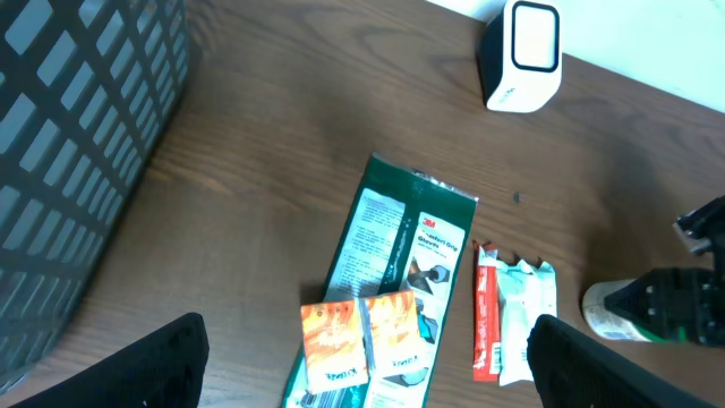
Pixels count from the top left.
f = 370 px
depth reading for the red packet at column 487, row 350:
39.6 cm
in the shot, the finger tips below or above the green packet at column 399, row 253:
below
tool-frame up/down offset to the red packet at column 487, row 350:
24.4 cm down
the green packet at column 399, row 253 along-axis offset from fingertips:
26.7 cm
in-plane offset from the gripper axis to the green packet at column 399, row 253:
3.7 cm right, 15.2 cm down
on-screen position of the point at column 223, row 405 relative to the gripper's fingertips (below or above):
below
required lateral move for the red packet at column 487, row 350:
right
